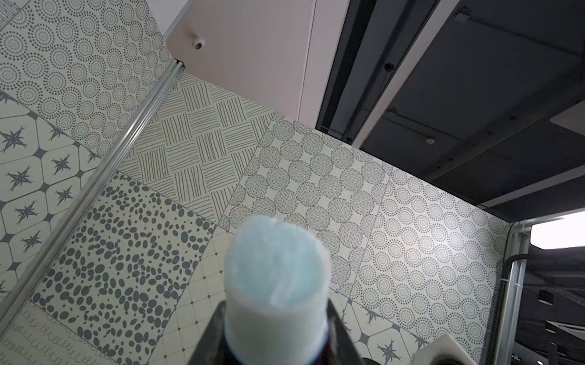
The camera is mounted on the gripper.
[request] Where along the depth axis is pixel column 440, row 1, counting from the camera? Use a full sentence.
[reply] The distance between the lens and pixel column 440, row 1 is 153cm.
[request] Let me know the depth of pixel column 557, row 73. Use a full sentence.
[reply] In camera coordinates, pixel column 557, row 73 has a depth of 249cm.
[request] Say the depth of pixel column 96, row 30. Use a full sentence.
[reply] Seen from the camera, pixel column 96, row 30 lies at a depth of 57cm.
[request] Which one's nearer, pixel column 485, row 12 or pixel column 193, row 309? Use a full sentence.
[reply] Of pixel column 485, row 12 and pixel column 193, row 309, the camera is closer to pixel column 193, row 309.
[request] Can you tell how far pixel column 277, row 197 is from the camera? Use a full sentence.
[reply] The distance between the camera and pixel column 277, row 197 comes out to 79cm.
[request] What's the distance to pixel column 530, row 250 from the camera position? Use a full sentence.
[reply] In camera coordinates, pixel column 530, row 250 has a depth of 74cm.
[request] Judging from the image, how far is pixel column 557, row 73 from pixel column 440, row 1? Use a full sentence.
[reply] The direct distance between pixel column 557, row 73 and pixel column 440, row 1 works out to 168cm.
